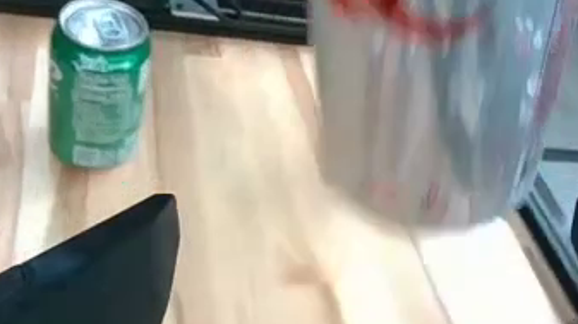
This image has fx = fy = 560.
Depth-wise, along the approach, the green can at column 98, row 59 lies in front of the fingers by 24.8 centimeters.
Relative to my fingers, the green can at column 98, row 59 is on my left.
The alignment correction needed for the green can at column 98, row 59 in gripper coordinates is 16.3 centimeters left and 2.7 centimeters down.
